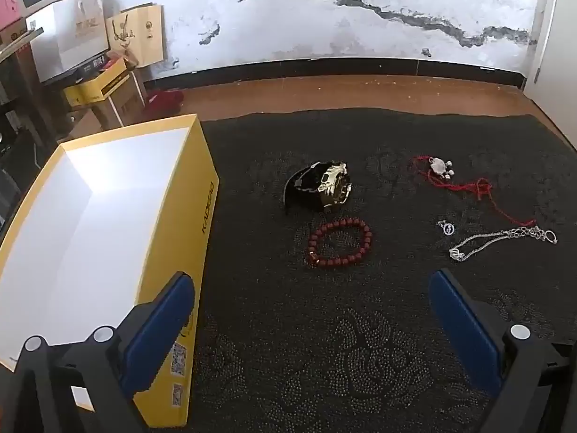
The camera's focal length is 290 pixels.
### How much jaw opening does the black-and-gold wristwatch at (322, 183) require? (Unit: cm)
8.1 cm

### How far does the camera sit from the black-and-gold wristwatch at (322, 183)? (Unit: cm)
31.9 cm

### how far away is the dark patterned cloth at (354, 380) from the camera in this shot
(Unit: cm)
21.1 cm

